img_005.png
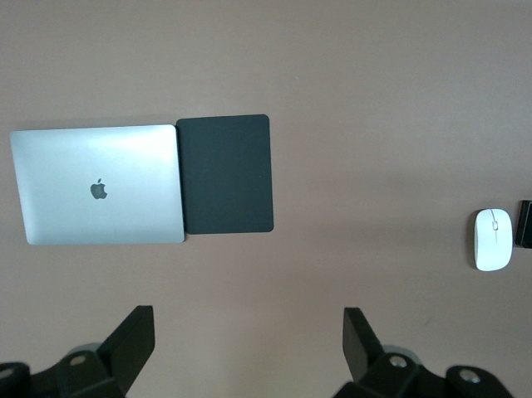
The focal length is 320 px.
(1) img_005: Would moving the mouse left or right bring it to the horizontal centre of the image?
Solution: left
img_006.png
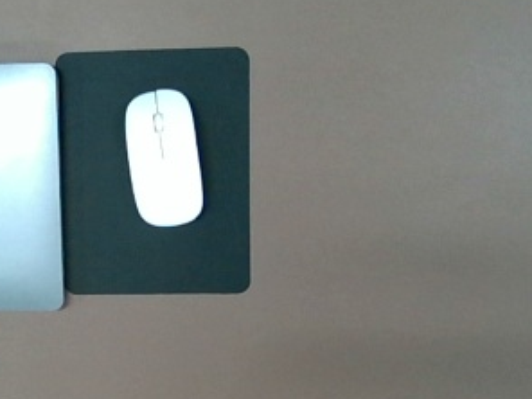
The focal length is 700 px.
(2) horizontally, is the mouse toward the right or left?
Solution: left
